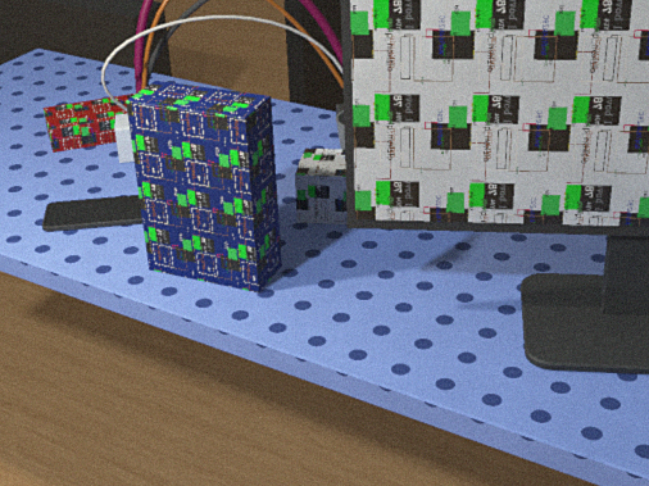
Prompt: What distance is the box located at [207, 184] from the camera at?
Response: 1.18 m

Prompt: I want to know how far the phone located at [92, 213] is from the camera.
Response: 1.38 m

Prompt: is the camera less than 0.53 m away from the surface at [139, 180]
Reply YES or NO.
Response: NO

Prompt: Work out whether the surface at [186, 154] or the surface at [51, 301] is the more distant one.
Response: the surface at [51, 301]

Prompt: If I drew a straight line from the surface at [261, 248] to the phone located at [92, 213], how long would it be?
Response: 0.29 m

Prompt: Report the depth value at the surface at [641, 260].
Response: 1.11 m

